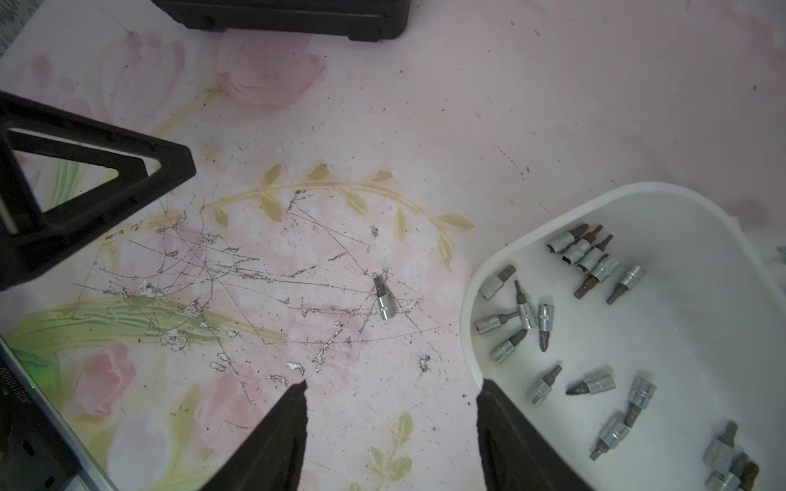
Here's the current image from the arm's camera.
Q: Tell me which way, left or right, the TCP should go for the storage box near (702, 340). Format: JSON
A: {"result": "right"}
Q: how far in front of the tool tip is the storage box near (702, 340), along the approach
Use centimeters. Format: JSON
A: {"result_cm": 8.3}
